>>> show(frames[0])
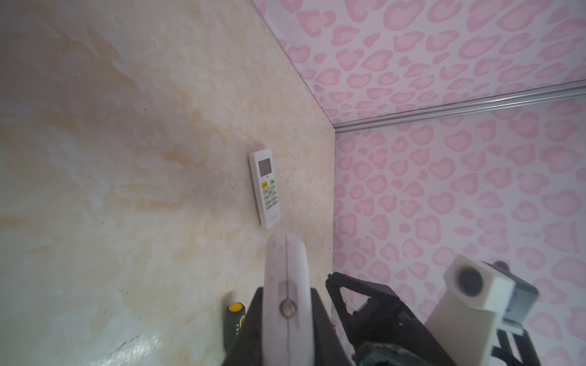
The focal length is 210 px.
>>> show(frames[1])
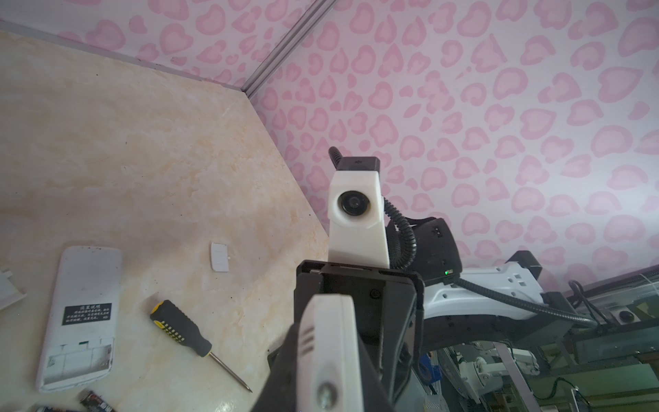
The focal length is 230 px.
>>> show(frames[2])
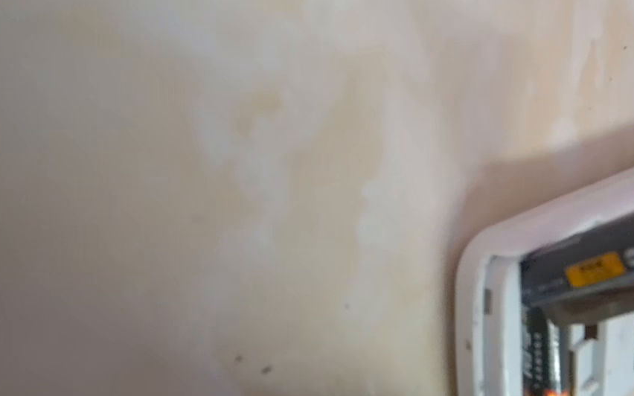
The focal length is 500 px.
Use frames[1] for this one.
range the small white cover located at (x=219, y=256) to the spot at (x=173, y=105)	33 cm
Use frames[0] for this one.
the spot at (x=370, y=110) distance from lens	76 cm
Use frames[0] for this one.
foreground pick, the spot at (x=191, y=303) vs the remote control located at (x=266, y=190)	the spot at (x=191, y=303)
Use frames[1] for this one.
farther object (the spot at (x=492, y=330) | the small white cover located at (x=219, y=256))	the small white cover located at (x=219, y=256)
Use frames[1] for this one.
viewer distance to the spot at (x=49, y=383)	21 cm
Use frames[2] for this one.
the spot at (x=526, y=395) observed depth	9 cm
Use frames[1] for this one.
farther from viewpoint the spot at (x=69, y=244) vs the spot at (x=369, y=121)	the spot at (x=369, y=121)
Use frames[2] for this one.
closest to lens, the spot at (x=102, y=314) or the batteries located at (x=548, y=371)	the spot at (x=102, y=314)
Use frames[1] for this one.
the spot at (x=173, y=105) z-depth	50 cm
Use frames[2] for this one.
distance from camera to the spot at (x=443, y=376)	10 cm
